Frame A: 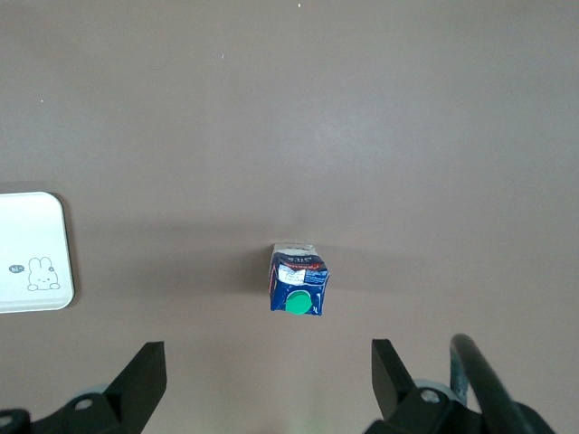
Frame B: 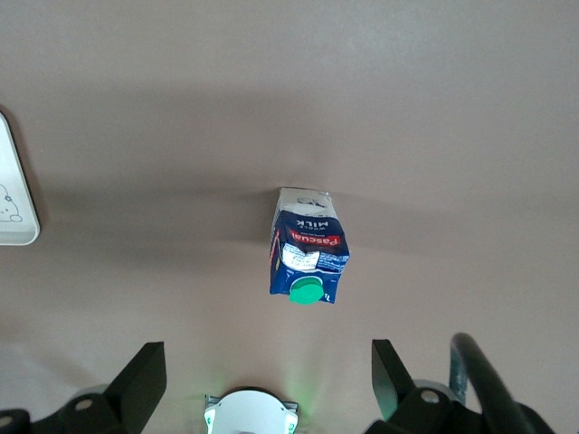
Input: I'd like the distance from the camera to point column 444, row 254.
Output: ~556mm
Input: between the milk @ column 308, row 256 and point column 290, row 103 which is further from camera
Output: point column 290, row 103
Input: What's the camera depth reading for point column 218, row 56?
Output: ~446mm
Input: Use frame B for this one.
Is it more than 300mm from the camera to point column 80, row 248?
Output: yes
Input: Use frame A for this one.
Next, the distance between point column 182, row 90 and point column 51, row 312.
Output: ~489mm
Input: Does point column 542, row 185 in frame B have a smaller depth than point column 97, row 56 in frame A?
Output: yes
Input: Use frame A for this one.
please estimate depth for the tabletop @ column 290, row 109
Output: ~618mm
